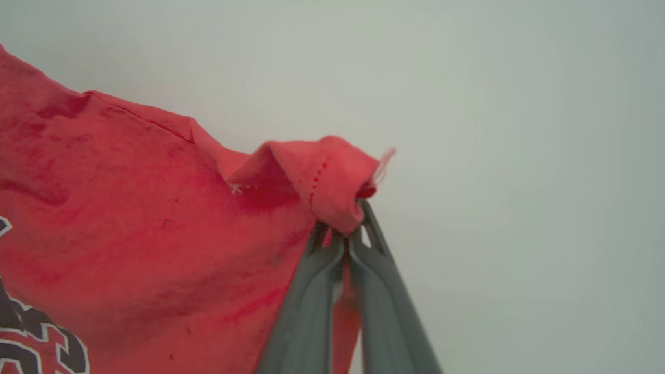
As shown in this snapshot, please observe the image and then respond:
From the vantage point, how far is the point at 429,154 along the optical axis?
0.269 m

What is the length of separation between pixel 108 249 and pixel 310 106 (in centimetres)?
18.8

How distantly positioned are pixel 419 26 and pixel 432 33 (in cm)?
1.2

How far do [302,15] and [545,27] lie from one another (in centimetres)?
20.0

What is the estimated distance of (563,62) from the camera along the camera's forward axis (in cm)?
24.4

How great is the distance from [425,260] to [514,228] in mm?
81

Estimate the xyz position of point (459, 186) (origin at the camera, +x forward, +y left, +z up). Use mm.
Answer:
(269, -108, 1)

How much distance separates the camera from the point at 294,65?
0.918 ft

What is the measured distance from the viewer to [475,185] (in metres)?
0.265

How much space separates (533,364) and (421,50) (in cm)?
29.3

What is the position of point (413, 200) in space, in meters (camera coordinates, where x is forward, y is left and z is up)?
(0.283, -0.072, -0.011)

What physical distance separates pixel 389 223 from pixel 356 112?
10.4 cm

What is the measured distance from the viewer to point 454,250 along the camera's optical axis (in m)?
0.283

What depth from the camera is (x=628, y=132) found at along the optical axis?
237mm

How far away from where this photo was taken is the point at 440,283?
28.7cm

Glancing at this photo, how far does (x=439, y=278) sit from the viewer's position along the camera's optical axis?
0.943ft

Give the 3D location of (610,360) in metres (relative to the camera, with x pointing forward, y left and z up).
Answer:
(0.271, -0.253, -0.158)

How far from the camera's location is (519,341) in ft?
0.899
